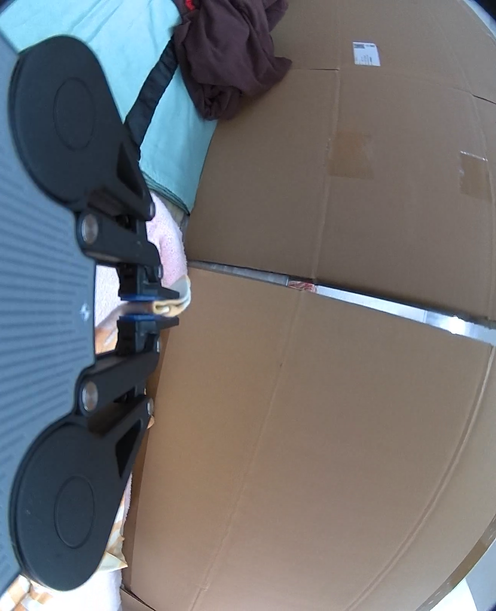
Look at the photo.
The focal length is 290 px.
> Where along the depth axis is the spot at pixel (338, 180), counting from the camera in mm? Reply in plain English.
Its depth is about 289 millimetres.
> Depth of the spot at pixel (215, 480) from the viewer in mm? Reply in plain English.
Roughly 278 millimetres from the viewpoint.
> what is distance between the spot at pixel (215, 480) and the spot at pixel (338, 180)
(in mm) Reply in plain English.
366 millimetres or so.
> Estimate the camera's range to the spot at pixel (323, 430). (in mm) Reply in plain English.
Depth: 246 millimetres.
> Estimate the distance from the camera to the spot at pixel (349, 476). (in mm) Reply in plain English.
Close to 230 millimetres.
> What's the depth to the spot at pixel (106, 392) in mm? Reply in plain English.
I'd say 67 millimetres.
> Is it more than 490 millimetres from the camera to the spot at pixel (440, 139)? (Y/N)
N
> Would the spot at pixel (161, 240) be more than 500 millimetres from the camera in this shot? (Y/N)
N
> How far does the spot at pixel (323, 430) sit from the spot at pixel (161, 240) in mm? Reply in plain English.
Somewhere around 246 millimetres.
